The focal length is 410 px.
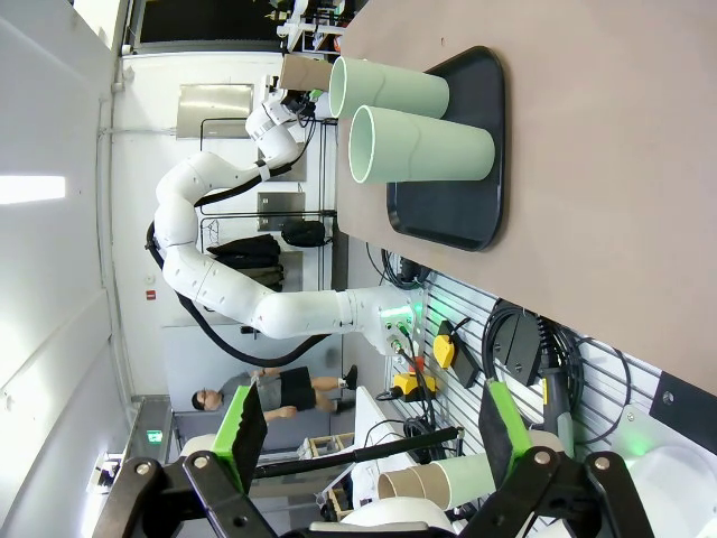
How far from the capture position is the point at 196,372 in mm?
3992

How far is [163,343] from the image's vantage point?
3807 millimetres

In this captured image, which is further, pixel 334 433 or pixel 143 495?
pixel 334 433

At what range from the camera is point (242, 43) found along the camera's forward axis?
391.8cm

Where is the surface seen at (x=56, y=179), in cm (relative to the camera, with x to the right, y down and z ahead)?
(-238.1, -78.0, 250.0)

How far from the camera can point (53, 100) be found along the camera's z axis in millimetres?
2233

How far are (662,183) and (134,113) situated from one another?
15.151 feet

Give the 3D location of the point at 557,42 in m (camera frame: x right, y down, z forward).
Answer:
(0.200, -0.240, 0.328)

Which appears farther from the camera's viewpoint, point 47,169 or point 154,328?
point 154,328

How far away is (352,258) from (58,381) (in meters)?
2.840

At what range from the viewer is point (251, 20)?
3.931 metres

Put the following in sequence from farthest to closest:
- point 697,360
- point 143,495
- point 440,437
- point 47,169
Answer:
point 47,169
point 440,437
point 697,360
point 143,495

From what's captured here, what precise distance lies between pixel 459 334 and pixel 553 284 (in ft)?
1.486

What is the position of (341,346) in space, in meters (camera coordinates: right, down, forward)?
(-0.208, 0.755, 4.507)

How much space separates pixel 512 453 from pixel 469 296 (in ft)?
2.291

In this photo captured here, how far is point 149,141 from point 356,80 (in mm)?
4146

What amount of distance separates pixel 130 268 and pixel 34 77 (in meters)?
2.455

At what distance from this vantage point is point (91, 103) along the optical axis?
304.1 cm

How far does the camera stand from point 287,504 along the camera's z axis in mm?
3064

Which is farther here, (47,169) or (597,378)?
(47,169)

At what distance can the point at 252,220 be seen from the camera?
165.14 inches

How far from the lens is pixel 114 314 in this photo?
151.93 inches

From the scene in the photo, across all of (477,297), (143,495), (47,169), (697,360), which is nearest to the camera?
(143,495)
